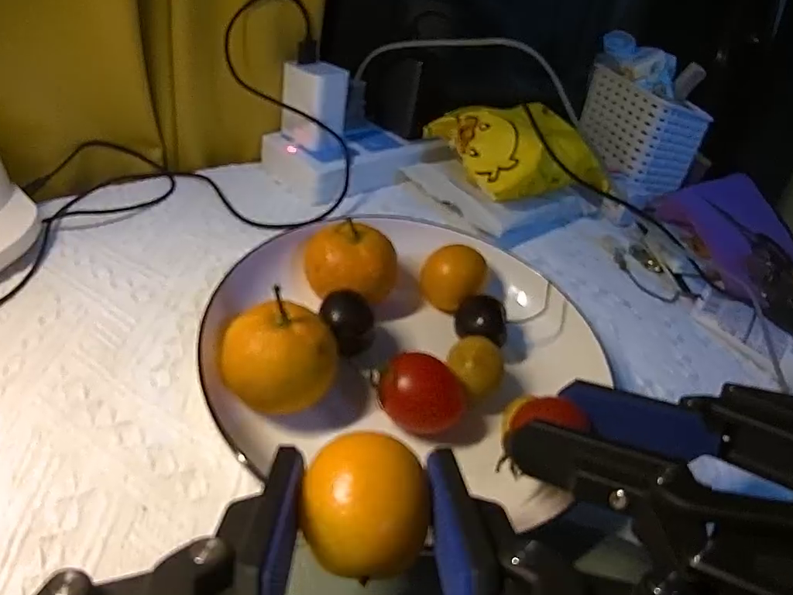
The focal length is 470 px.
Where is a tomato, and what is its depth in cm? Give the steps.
Pixel: (418, 391)
Opposite edges: (390, 364), (452, 425)
Size in pixels = √((452 − 390)² + (425 − 364)²) = 87 px
Real size ≈ 3.3 cm
Depth = focal length × real size ÷ size in pixels = 470 × 3.3 ÷ 87 = 17.8 cm
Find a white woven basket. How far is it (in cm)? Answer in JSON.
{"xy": [646, 139], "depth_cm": 33.4}
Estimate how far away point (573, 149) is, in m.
0.31
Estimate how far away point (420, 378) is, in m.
0.17
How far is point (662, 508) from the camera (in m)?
0.09
